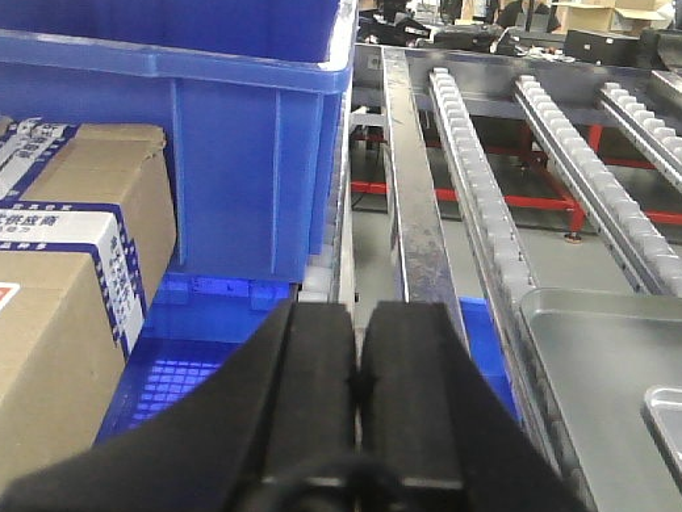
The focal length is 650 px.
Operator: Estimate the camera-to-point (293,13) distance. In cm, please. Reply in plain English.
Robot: Along the camera's viewing axis, point (293,13) is 81.6 centimetres out.
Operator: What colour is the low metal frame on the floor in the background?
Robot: The low metal frame is red.
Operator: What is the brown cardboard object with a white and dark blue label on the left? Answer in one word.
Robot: Box
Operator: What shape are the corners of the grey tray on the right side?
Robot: Rounded
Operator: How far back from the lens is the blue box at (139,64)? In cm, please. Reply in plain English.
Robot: The z-distance from the camera to the blue box at (139,64) is 40.5 centimetres.
